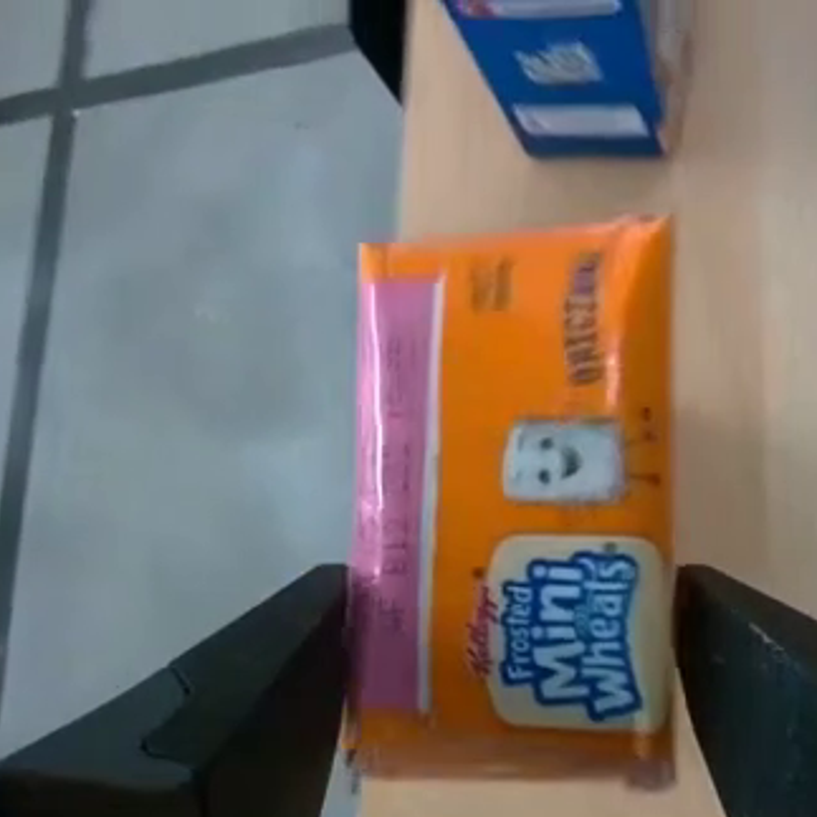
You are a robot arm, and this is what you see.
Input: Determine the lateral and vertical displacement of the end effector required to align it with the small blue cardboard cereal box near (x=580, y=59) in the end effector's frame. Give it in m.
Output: 0.020 m to the right / 0.078 m up.
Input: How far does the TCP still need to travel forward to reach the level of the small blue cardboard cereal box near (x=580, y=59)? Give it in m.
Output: 0.110 m.
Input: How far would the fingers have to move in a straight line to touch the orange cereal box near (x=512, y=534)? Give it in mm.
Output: 18 mm.
